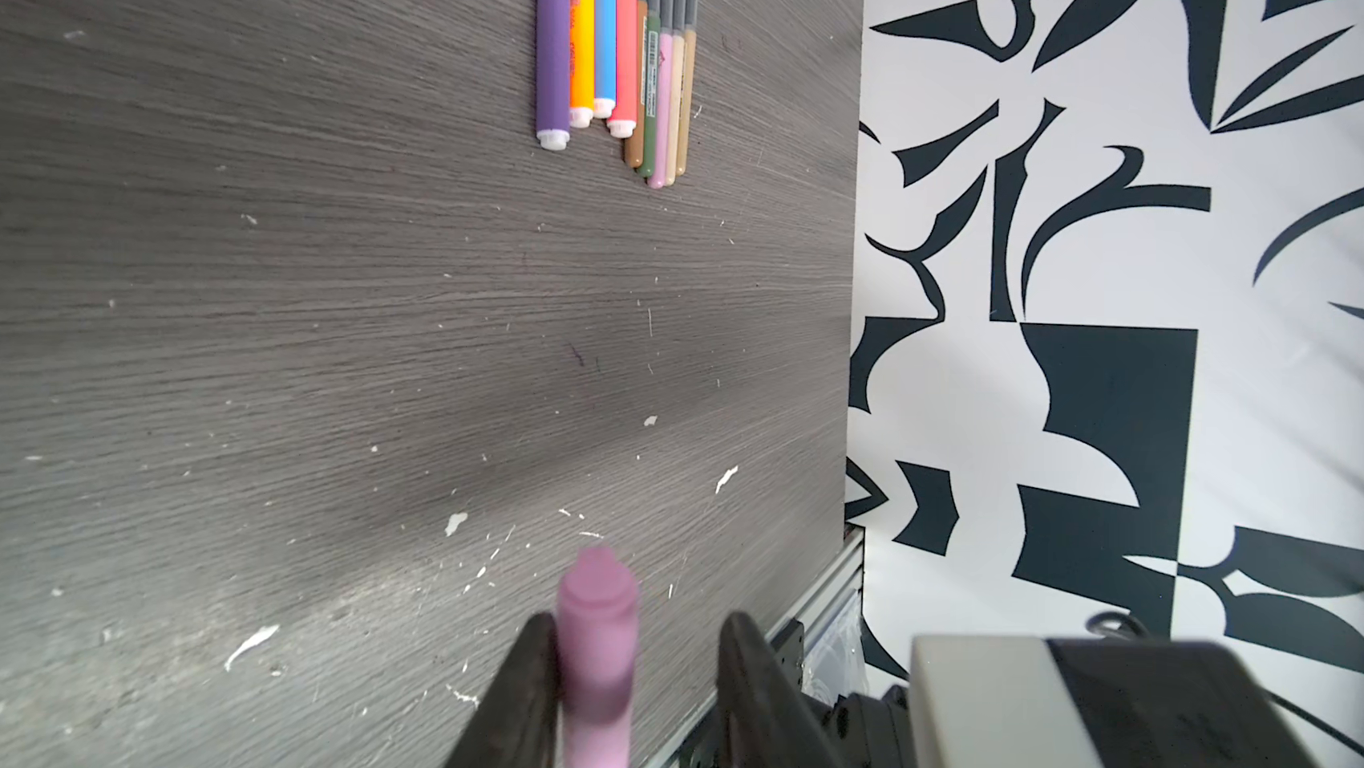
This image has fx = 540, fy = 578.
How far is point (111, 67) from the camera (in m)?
0.142
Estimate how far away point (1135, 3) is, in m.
0.508
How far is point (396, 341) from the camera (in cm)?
20.6
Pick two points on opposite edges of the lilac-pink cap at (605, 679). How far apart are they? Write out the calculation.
Real span ≈ 1.1 cm
Opposite edges: (563, 679), (633, 679)
Span in pixels = 633 - 563 = 70 px
